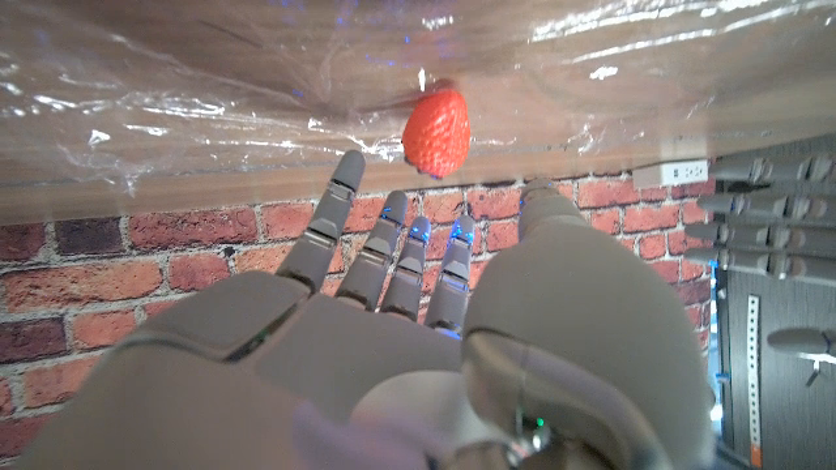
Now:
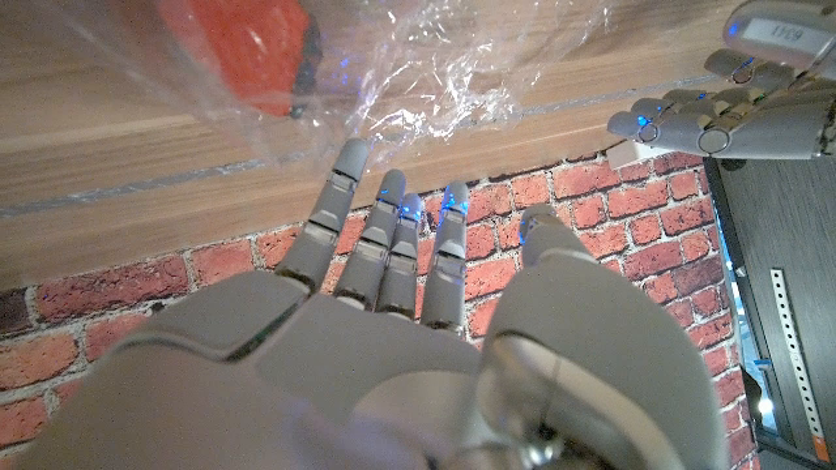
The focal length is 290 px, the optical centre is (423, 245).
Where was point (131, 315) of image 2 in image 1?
[207, 254]
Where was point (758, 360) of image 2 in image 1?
[719, 374]
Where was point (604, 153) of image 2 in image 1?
[629, 172]
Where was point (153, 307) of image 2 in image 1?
[225, 250]
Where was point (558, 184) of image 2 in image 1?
[582, 195]
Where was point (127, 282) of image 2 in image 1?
[205, 225]
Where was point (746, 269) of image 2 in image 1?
[727, 292]
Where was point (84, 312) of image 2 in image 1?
[168, 246]
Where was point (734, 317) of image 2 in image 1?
[709, 334]
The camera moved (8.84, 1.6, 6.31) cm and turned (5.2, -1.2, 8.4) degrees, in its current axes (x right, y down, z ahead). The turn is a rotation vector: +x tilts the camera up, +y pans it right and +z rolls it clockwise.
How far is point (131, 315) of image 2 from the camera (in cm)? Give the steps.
Match in image 1: (207, 254)
Lens distortion: small
Without the rotation = (207, 254) rotated by (-5.2, 1.2, -8.4) degrees = (219, 311)
Parallax in x = 219 - 131 = 88 px
Pixels from centre = 219 - 423 = -204 px
Depth = (focal length * move right - pixels from centre * move ahead) / parallax = (290 * 8.84 - (-204) * 6.31) / 88 = (2563.6 - (-1287.24)) / 88 = 3850.84 / 88 = 43.8 cm
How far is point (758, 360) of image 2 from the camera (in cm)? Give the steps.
Match in image 1: (719, 374)
Lens distortion: small, but non-square pixels can throw off triangulation
Estimated depth: about 149.1 cm
